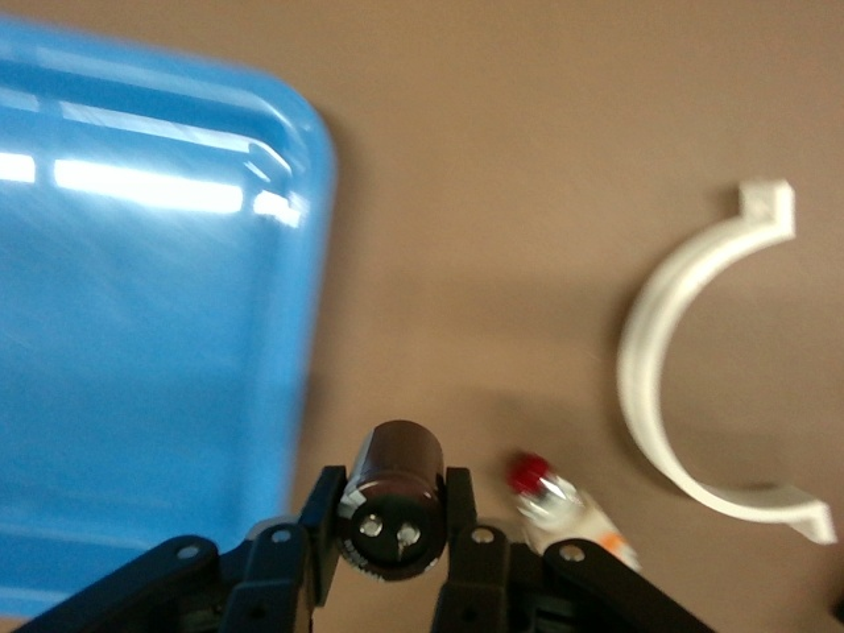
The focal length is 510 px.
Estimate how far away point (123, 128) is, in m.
0.238
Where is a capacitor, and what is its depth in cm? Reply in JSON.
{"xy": [392, 495], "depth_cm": 12.9}
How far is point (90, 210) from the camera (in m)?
0.243
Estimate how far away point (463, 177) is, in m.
0.256
